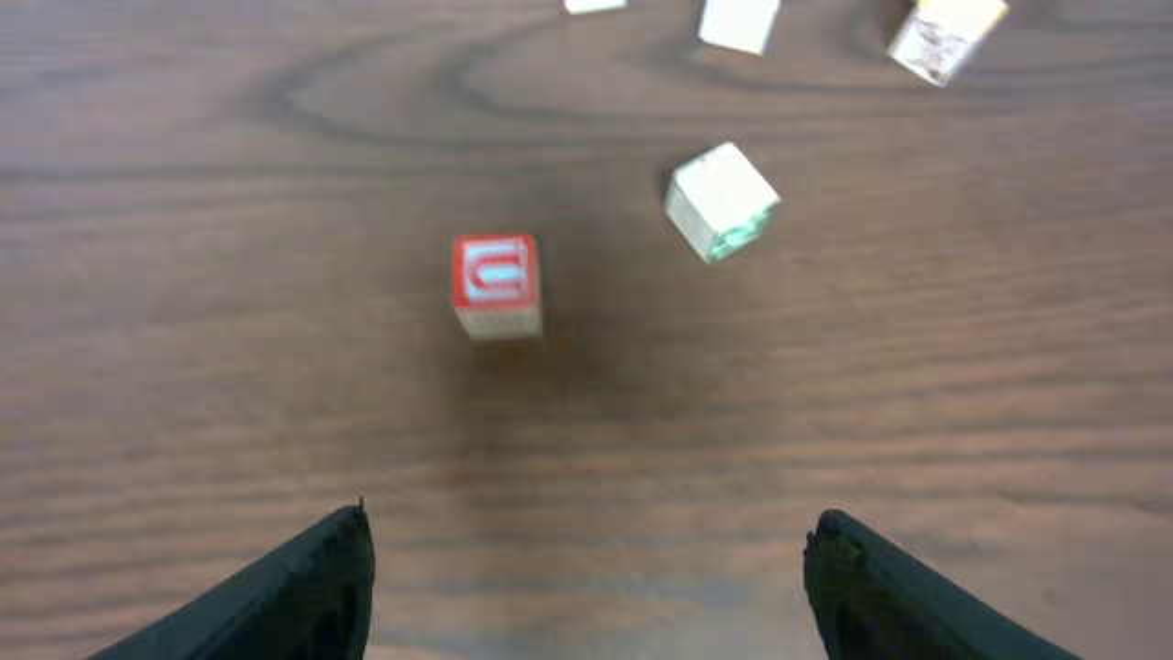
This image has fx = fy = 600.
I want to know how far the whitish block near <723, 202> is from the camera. Its depth is about 23.6 cm.
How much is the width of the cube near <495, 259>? I'd say 3.2 cm.
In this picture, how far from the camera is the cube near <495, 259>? Roughly 22.4 cm from the viewpoint.
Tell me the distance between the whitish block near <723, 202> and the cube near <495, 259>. I'd say 9.2 cm.
